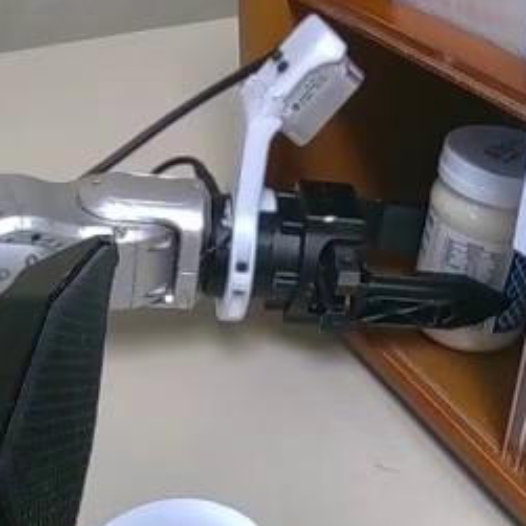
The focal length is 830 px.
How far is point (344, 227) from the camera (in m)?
0.34
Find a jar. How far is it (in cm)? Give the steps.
Pixel: (483, 158)
Edges: (476, 126), (476, 351)
Size in the image = 351 - 126 = 225 px
Real size: about 9.1 cm
Depth = focal length * real size / size in the image = 830 * 9.1 / 225 = 33.6 cm
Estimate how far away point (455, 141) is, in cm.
33.0
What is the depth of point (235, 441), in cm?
32.7
